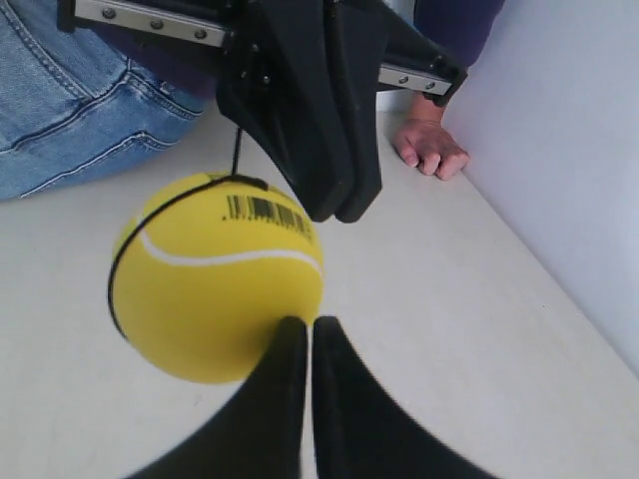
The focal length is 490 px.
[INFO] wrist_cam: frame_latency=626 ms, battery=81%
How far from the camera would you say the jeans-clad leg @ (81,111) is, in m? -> Approx. 0.463m
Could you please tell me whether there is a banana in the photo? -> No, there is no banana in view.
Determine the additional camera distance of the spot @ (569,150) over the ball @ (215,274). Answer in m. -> Approx. 0.403m
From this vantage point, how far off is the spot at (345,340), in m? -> Approx. 0.102m
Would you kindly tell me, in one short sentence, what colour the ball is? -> The ball is yellow with a white curved line.
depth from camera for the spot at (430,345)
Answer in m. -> Approx. 0.418m
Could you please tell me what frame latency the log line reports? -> 626 ms
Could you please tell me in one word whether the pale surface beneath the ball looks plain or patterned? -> Plain
